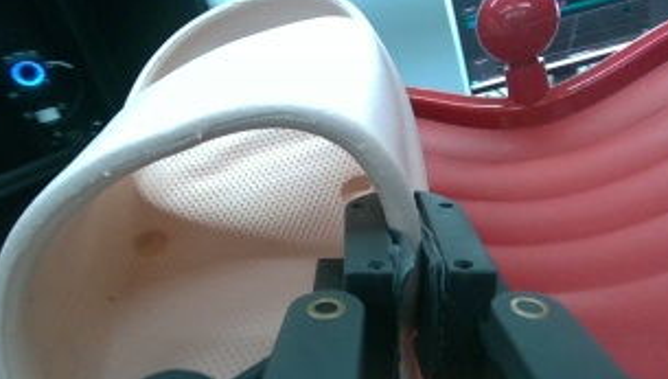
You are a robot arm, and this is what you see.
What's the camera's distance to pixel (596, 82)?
18.2 centimetres.
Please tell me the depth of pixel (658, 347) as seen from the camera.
13.1 centimetres.
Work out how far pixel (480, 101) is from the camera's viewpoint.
20.3 centimetres.
